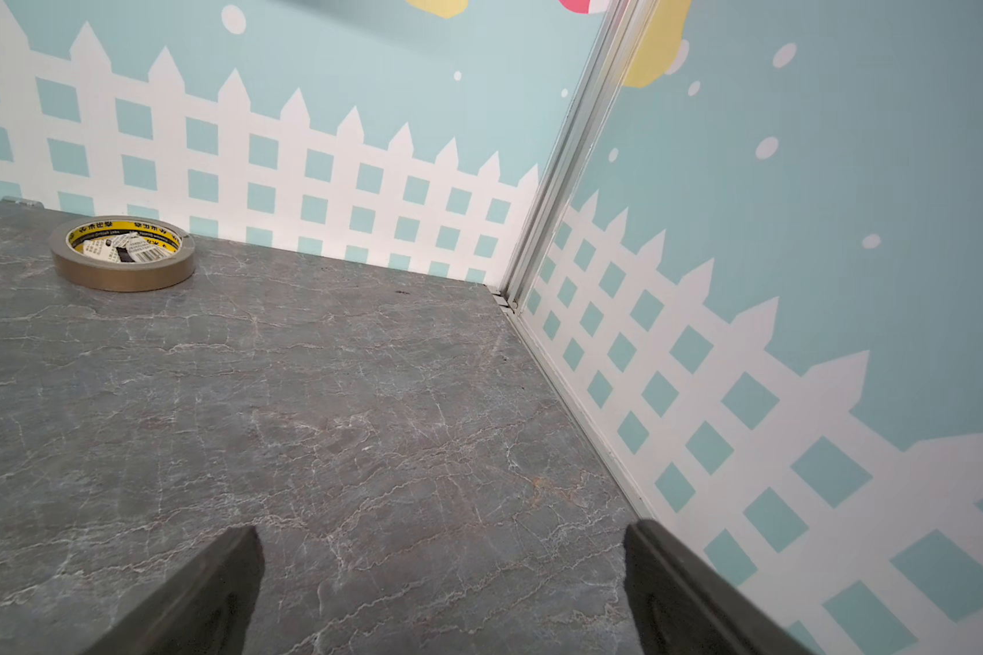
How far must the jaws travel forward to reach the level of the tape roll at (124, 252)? ~0.272 metres
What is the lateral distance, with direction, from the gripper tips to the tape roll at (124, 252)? 0.283 metres to the left
